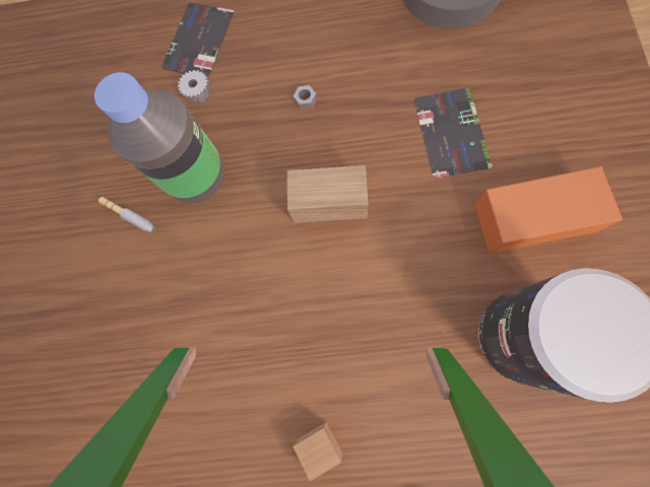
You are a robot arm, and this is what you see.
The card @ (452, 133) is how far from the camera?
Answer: 380 millimeters
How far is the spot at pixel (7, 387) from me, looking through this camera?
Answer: 357 millimeters
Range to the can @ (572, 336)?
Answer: 226 millimeters
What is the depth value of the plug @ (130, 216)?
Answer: 375 millimeters
